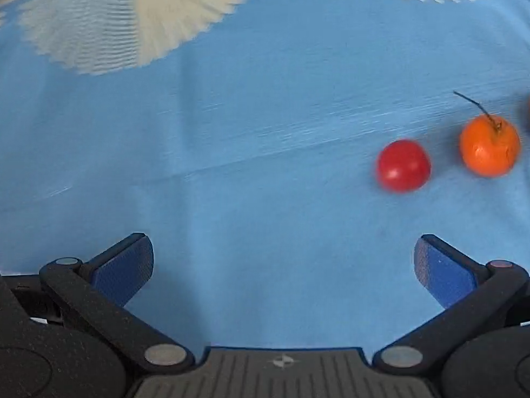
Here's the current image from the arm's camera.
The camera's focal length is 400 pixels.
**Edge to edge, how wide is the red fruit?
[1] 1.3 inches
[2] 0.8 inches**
1

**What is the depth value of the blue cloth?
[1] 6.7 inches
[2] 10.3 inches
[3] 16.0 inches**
2

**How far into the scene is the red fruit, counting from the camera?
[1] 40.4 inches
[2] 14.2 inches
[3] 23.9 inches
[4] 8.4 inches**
4

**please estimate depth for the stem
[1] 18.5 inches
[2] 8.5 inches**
2

